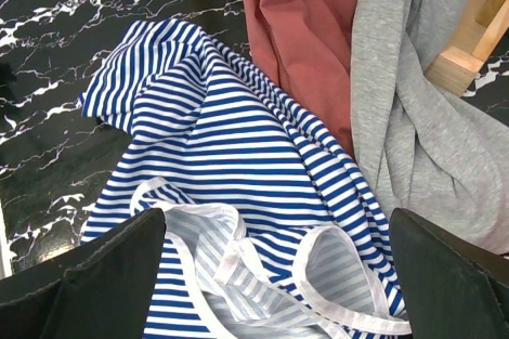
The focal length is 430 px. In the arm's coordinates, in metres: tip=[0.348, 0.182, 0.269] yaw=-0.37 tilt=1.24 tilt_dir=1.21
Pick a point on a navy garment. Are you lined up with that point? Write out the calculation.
Navy garment: at (277, 268)
Going straight down, the gripper lands at: (285, 277)
Gap right in the picture ≈ -0.006 m
Gap up in the picture ≈ 0.007 m
Picture right, in the arm's axes = (cos(yaw), sin(yaw)) = (cos(-0.37), sin(-0.37)) = (0.932, -0.362)
Picture up, in the arm's axes = (-sin(yaw), cos(yaw)) = (0.362, 0.932)
Move = gap right × picture right + gap up × picture up = -0.006 × (0.932, -0.362) + 0.007 × (0.362, 0.932) = (-0.003, 0.009) m
New position = tip + move = (0.348, 0.182) + (-0.003, 0.009) = (0.345, 0.191) m
Distance to move = √((-0.003)² + 0.009²) = 0.009 m
Lined up (within 0.02 m)? 0.009 < 0.02, so yes
